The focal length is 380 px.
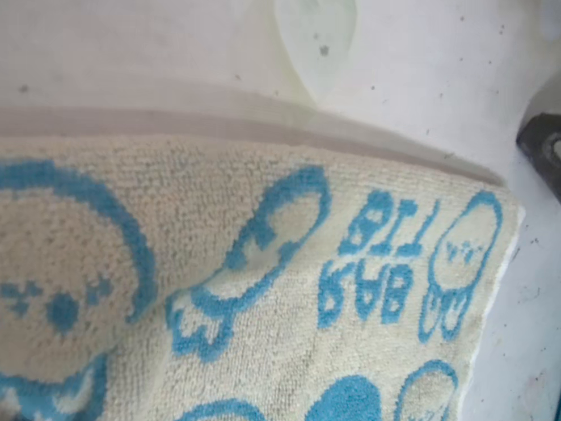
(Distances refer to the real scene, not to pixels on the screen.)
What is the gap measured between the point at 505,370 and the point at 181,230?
248mm

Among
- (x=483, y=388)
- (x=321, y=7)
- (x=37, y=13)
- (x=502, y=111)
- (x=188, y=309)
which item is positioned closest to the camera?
(x=37, y=13)

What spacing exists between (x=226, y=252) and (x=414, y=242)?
83mm

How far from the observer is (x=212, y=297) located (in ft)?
0.35

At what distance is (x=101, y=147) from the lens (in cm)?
8.4

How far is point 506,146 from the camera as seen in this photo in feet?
0.67

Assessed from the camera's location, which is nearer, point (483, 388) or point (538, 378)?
point (483, 388)

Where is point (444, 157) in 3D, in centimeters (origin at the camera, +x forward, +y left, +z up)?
(17.4, -6.8, 2.0)

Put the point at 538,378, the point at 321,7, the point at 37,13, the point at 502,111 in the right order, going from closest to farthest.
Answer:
the point at 37,13, the point at 321,7, the point at 502,111, the point at 538,378

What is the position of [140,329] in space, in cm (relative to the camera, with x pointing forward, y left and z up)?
(9.3, 3.6, -2.8)

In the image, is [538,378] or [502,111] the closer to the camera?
[502,111]

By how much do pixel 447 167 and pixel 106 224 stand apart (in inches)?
5.75

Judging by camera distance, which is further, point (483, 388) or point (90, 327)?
point (483, 388)

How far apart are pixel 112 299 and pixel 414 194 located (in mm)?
112

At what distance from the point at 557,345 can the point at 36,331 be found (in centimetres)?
35.2

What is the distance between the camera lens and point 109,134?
89 mm

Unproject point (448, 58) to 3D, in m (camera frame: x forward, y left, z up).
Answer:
(0.165, -0.065, 0.056)

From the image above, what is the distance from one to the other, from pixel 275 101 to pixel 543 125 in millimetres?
154

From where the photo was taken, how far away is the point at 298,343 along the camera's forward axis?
0.13 metres

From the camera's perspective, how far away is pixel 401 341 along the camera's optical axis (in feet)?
0.55

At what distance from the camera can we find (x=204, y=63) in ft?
0.33

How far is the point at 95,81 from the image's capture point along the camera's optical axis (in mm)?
85

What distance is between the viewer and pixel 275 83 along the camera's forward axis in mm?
116
